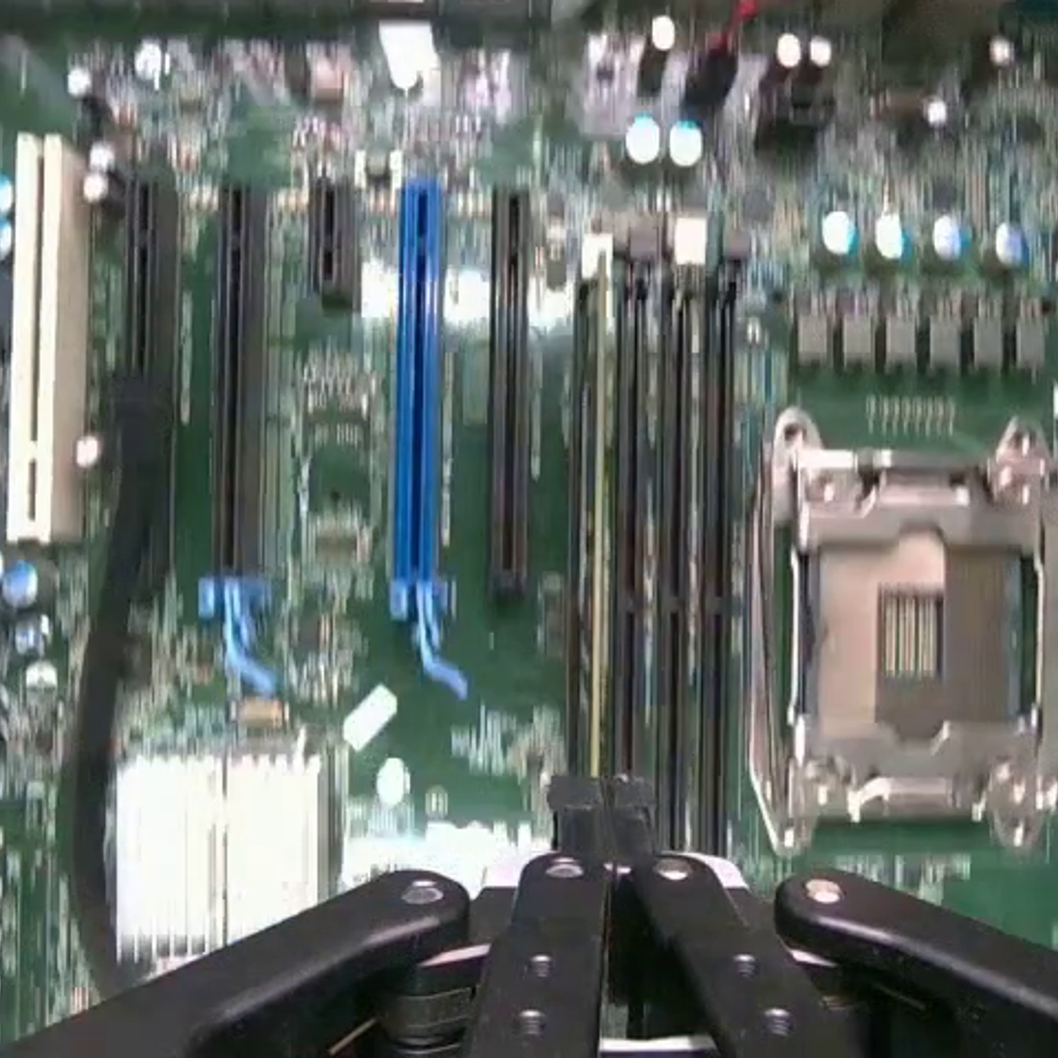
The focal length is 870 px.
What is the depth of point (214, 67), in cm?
20.1
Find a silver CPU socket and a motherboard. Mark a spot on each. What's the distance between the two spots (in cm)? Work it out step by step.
Silver CPU socket: at (904, 567), depth ≈ 20.3 cm
Motherboard: at (435, 419), depth ≈ 20.1 cm
Difference across the image ≈ 11.5 cm
Depth difference = 20.3 − 20.1 = 0.2 cm
Total distance = √(difference across the image² + depth difference²) = √(11.5² + 0.2²) = 11.5 cm
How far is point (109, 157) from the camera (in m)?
0.19
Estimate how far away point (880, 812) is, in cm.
20.1
